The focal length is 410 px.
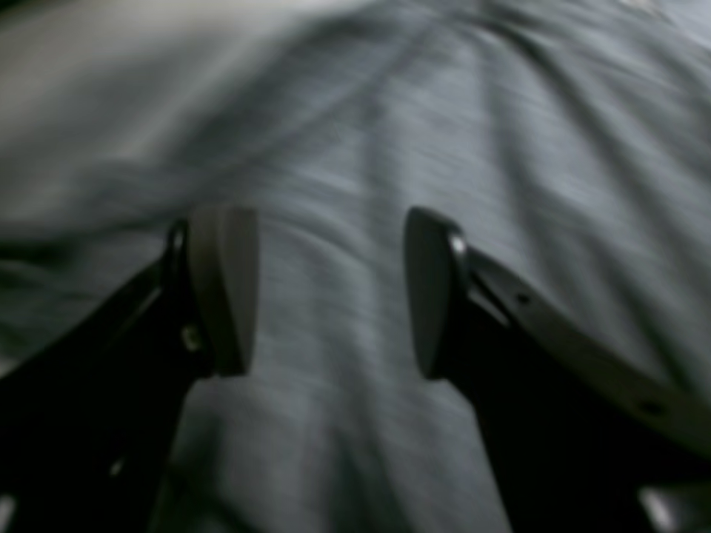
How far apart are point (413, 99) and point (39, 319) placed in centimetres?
23.5

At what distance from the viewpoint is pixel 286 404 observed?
0.542 ft

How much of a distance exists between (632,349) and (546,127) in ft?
0.414

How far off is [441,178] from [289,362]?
12.3 centimetres

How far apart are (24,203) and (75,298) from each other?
0.269ft

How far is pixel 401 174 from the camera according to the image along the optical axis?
0.221 meters

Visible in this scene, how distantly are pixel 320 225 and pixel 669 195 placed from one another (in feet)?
0.551

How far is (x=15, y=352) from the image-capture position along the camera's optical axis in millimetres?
177

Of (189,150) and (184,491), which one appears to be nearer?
(184,491)

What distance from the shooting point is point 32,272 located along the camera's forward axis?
7.80 inches

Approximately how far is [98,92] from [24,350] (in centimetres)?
18.7

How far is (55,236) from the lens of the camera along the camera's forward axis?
8.23 inches

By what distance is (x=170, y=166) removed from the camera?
0.764 feet

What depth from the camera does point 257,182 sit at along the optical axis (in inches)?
8.79

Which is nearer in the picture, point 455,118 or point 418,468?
point 418,468

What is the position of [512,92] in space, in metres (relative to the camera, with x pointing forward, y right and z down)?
(0.245, 0.092, -0.102)

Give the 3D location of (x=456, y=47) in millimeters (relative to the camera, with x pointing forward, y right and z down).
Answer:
(270, 66, -143)

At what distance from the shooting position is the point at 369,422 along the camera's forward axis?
0.526 feet

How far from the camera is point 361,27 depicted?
28.7 cm

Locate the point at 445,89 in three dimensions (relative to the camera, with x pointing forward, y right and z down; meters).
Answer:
(0.252, 0.054, -0.108)

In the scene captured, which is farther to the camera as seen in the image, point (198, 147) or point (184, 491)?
point (198, 147)
